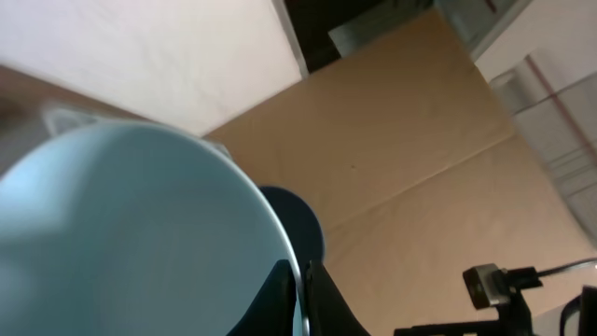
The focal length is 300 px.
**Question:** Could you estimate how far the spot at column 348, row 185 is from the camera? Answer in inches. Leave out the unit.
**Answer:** 32.1

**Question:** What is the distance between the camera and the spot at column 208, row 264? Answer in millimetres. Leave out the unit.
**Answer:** 119

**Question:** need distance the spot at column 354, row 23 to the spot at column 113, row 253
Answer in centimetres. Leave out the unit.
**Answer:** 85.6

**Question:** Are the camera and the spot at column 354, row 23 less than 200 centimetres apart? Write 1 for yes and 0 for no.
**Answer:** 1

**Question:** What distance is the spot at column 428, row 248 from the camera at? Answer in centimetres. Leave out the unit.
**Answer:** 77.4

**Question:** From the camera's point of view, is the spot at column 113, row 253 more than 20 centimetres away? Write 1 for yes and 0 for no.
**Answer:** 0

